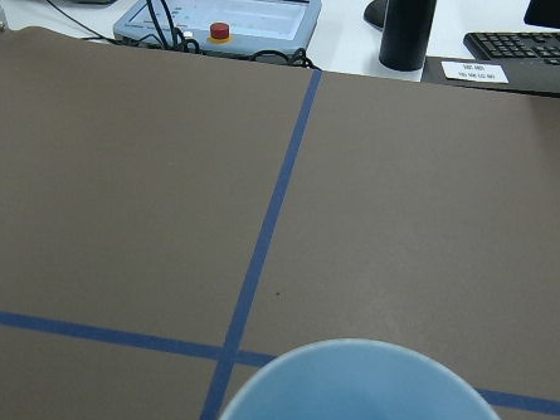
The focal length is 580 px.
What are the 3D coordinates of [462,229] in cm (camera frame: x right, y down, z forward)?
(14.4, 1.5, 45.4)

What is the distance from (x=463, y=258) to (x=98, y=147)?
31.8 centimetres

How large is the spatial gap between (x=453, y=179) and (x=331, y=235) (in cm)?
13.8

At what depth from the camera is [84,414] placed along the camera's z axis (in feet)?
1.042

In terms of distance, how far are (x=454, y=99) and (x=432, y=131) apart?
0.075m

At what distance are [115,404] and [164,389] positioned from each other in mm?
28

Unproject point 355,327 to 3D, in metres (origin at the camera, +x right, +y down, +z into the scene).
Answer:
(0.049, 0.076, 0.373)

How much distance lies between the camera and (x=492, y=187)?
0.499 meters

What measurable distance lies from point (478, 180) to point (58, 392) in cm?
37.1

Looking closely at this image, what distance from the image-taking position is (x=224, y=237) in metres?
0.432

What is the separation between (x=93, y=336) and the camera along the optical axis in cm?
35.8

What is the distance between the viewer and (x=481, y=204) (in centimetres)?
48.1

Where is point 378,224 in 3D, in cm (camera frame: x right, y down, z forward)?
(7.7, 1.1, 45.4)

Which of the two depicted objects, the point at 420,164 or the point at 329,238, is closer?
the point at 329,238

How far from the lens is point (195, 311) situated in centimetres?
37.7

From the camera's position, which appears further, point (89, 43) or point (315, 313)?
point (89, 43)

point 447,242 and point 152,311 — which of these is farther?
point 447,242

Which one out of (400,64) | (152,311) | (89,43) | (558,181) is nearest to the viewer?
(152,311)

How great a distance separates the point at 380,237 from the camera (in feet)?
1.450

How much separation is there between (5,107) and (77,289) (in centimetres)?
25.4

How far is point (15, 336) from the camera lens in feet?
1.164

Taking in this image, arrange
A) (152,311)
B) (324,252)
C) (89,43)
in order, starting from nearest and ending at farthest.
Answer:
(152,311) → (324,252) → (89,43)

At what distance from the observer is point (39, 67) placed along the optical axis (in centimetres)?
61.4
